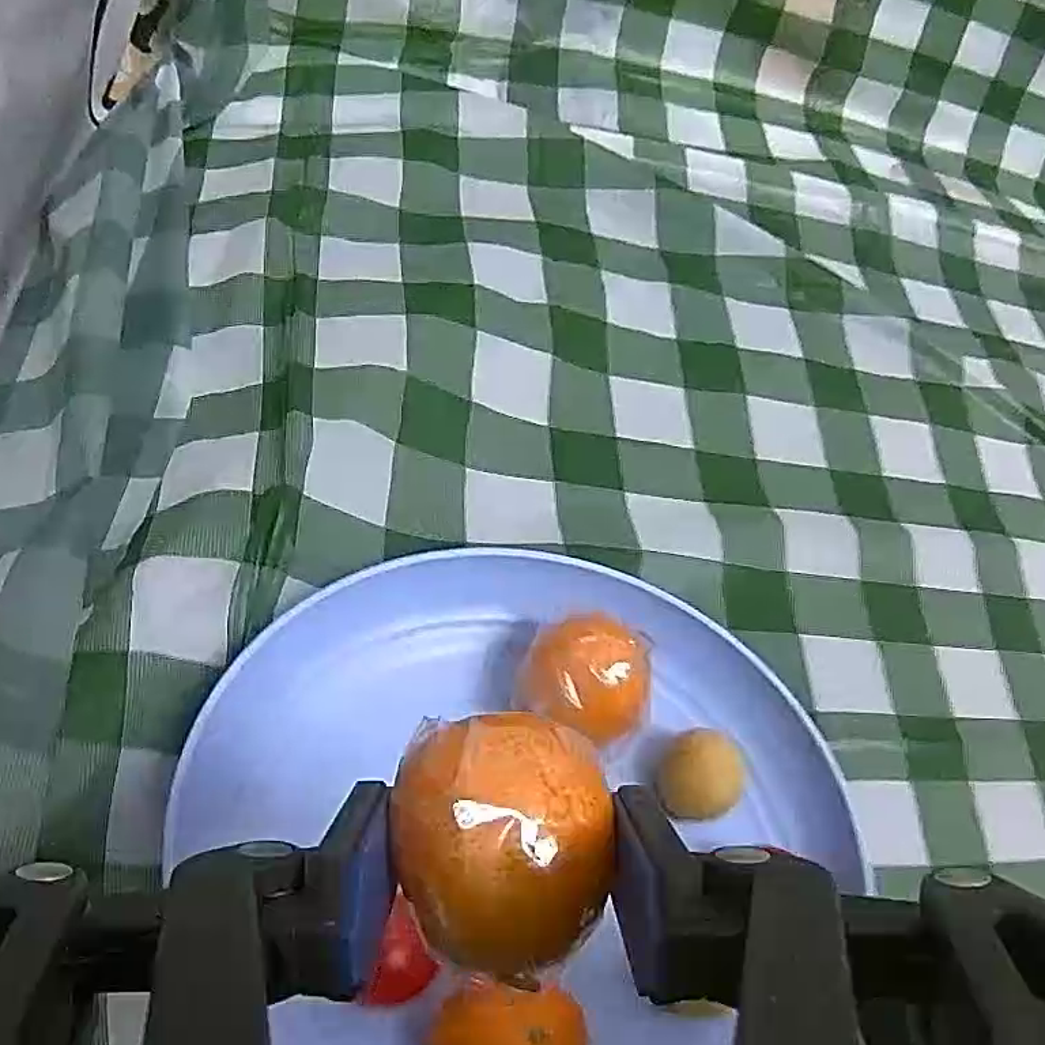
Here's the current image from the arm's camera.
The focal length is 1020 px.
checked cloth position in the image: (810, 268)
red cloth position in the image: not in view
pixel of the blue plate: (293, 690)
